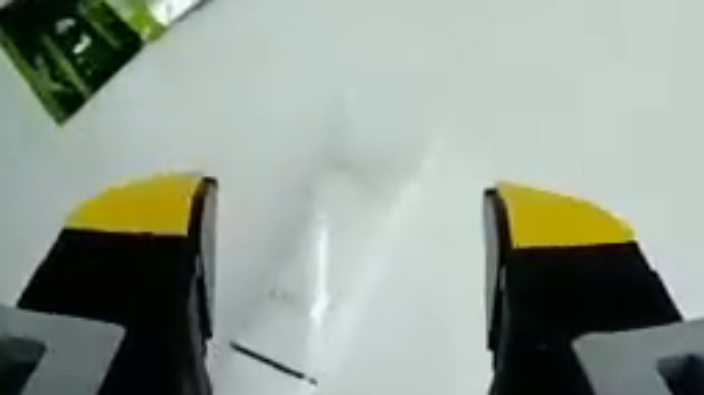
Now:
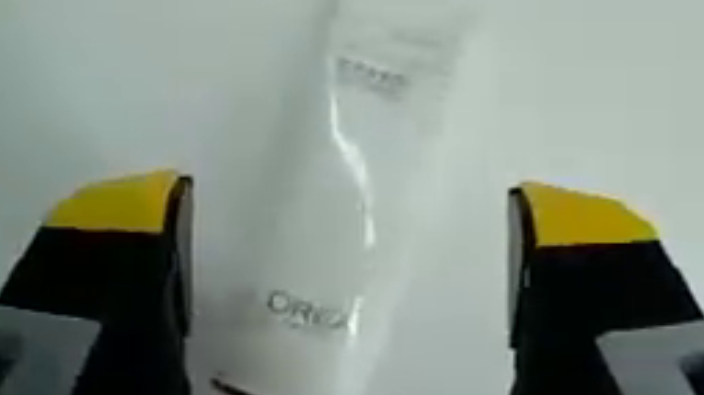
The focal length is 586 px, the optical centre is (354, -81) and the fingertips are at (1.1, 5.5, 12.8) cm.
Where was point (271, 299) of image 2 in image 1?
[274, 290]
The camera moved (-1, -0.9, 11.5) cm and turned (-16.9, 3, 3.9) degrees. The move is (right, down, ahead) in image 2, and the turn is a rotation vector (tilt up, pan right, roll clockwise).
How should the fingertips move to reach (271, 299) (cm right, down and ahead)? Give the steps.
In image 1: (274, 290)
Lens distortion: too large to triangulate
Depth ≈ 13.8 cm
Right of the camera ≈ -2.3 cm
Down from the camera ≈ 10.7 cm
From the fingertips = (right, down, depth) − fingertips = (-2.3, 10.7, 13.8) − (1.1, 5.5, 12.8) = (-3.4, 5.2, 1.0) cm
Would closing now pinch that exact spot? no
